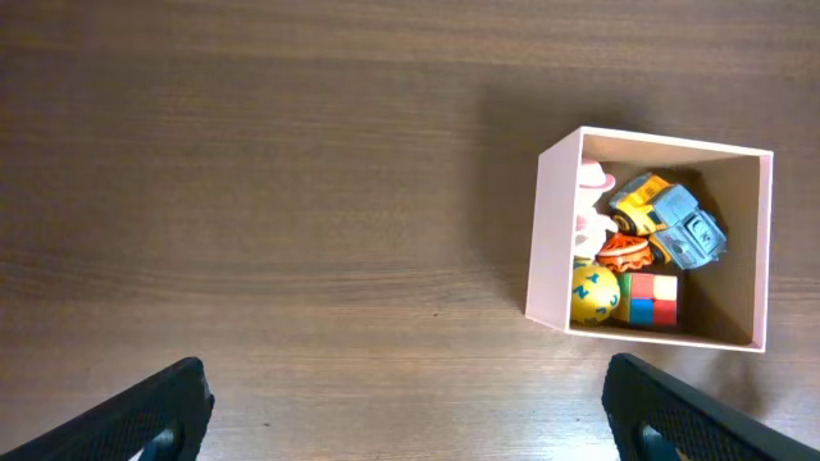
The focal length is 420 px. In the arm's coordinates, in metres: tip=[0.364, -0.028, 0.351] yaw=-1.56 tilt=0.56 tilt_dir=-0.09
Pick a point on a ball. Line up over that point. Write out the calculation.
Ball: pixel (596, 290)
Where the gripper would land: (388, 295)
Error right in the image ≈ 0.202 m
Error up in the image ≈ 0.008 m
Image right, in the arm's axes = (cos(yaw), sin(yaw)) = (cos(-1.56), sin(-1.56)) = (0.011, -1.000)
Image up, in the arm's axes = (-sin(yaw), cos(yaw)) = (1.000, 0.011)
Move = error right × image right + error up × image up = 0.202 × (0.011, -1.000) + 0.008 × (1.000, 0.011) = (0.010, -0.202) m
Goal = tip + move = (0.364, -0.028) + (0.010, -0.202) = (0.374, -0.230) m
Length of the move = √(0.010² + (-0.202)²) = 0.202 m
Lined up to begin with (within 0.02 m)? 0.202 ≥ 0.02, so no
